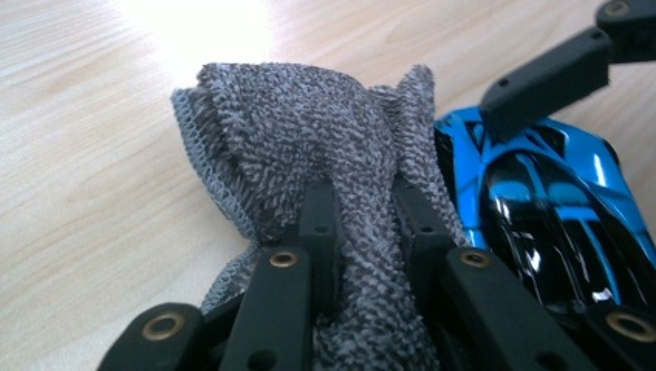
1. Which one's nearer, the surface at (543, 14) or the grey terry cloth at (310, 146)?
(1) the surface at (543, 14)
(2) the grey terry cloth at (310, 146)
2
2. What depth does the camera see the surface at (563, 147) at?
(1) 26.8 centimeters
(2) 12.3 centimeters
2
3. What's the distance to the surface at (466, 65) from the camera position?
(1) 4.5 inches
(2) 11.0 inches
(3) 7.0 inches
3
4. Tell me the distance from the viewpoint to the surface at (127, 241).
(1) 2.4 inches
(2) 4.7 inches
2
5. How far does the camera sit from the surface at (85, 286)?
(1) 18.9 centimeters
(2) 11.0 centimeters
2
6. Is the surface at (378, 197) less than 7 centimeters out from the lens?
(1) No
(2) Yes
1
